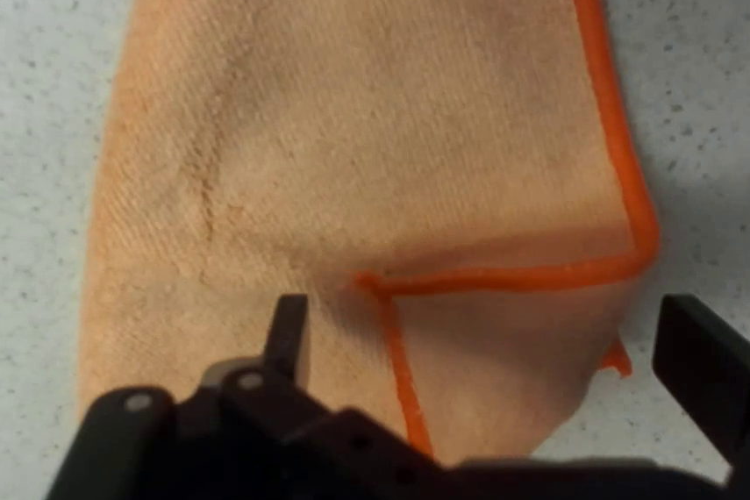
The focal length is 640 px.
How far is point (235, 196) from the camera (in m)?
0.177
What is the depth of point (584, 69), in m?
0.168
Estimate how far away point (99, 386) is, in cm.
20.6
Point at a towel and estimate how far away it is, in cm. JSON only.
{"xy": [367, 153], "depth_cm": 17.5}
